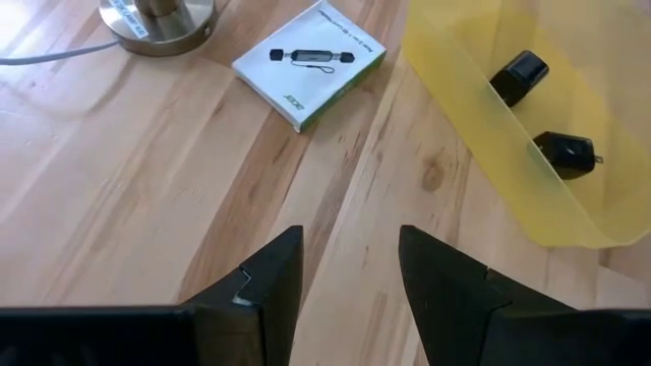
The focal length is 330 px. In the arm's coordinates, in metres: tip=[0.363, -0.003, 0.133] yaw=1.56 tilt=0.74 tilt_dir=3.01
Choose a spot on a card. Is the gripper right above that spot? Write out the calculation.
Card: at (309, 61)
Where the gripper would land: (319, 286)
Offset right in the image: about -0.013 m
Offset up in the image: about 0.197 m
Image right, in the arm's axes = (cos(yaw), sin(yaw)) = (cos(1.56), sin(1.56)) = (0.011, 1.000)
Image up, in the arm's axes = (-sin(yaw), cos(yaw)) = (-1.000, 0.011)
Move = offset right * image right + offset up * image up = -0.013 * (0.011, 1.000) + 0.197 * (-1.000, 0.011) = (-0.197, -0.011) m
Goal = tip + move = (0.363, -0.003) + (-0.197, -0.011) = (0.166, -0.014) m
Length of the move = sqrt((-0.197)^2 + (-0.011)^2) = 0.197 m
Lined up (within 0.02 m)? 0.197 >= 0.02, so no
